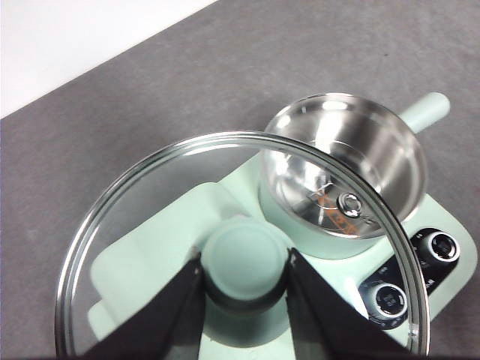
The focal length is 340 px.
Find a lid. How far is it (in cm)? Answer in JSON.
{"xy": [192, 199], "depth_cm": 36.7}
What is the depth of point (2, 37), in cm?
44.0
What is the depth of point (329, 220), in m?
0.311
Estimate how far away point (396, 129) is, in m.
0.335
